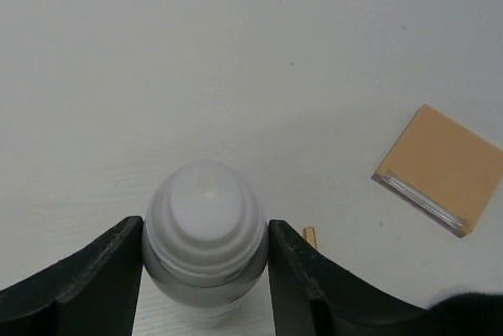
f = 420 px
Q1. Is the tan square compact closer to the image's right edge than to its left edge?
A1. yes

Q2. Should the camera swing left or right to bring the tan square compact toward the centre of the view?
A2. right

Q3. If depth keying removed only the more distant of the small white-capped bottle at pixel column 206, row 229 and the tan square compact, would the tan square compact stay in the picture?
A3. no

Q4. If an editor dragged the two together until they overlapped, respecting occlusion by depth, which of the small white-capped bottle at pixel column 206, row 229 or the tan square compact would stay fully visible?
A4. the small white-capped bottle

